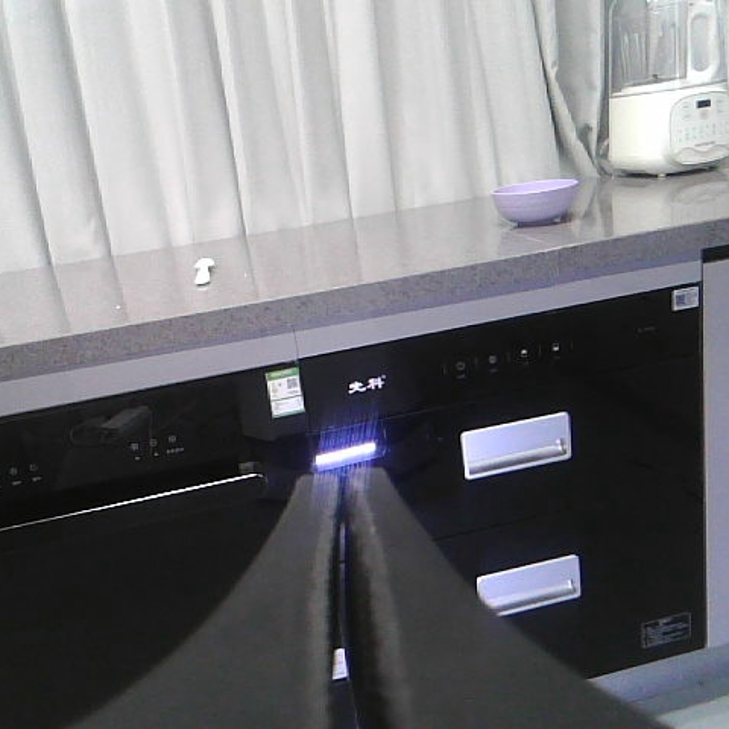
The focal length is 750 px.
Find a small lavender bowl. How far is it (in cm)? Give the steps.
Pixel: (541, 201)
Endpoints: (494, 201), (571, 201)
Size in the image = 571 - 494 = 77 px
Real size: about 11.6 cm
Depth = focal length * real size / size in the image = 750 * 11.6 / 77 = 113.0 cm
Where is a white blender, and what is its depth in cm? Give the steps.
Pixel: (673, 114)
Endpoints: (609, 87), (726, 87)
Size in the image = 726 - 609 = 117 px
Real size: about 24.4 cm
Depth = focal length * real size / size in the image = 750 * 24.4 / 117 = 156.4 cm
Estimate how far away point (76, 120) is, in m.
1.469
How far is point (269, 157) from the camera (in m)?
1.543
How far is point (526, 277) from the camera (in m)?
1.011
